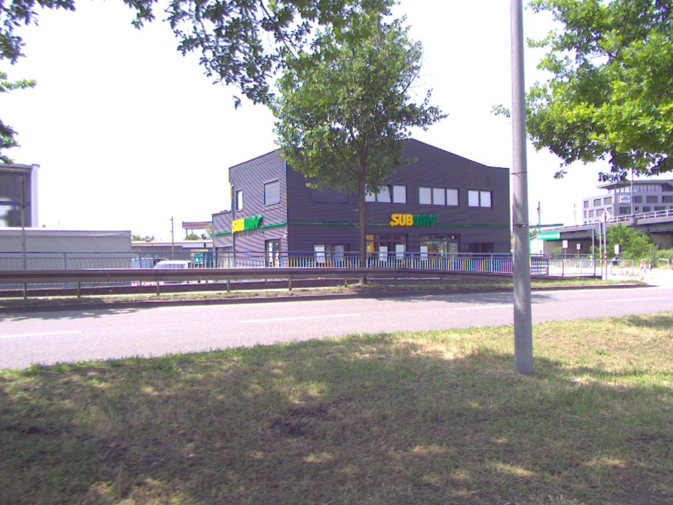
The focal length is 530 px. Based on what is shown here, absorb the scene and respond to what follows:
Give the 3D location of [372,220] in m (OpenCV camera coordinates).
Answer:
(2.09, -1.78, 31.58)

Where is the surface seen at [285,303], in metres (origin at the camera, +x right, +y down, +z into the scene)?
(-1.27, 1.20, 13.08)

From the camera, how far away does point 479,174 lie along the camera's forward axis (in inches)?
1443

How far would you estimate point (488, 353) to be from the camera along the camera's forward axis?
22.4 ft

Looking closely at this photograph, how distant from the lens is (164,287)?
16165mm

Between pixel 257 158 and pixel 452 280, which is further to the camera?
pixel 257 158

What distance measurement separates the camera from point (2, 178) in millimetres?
24197

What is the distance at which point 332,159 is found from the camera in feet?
53.4

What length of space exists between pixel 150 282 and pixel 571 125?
12.4 meters

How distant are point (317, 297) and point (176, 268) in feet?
12.9

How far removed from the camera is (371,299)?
1425cm

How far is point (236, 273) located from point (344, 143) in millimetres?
5284

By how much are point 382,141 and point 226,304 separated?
27.8 feet

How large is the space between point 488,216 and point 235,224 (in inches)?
682

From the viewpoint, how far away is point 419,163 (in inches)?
1324

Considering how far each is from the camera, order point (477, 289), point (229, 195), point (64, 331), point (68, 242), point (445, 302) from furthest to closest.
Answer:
point (229, 195) > point (477, 289) > point (68, 242) > point (445, 302) > point (64, 331)

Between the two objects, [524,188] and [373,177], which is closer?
[524,188]

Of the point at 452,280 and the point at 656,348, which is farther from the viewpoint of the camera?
the point at 452,280

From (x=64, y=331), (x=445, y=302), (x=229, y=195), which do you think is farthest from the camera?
(x=229, y=195)

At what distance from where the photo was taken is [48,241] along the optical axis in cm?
1554

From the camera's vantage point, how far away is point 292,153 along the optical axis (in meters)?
16.2

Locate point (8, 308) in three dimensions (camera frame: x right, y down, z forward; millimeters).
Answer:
(-6957, 1152, 10875)

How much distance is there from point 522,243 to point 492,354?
1.50 metres
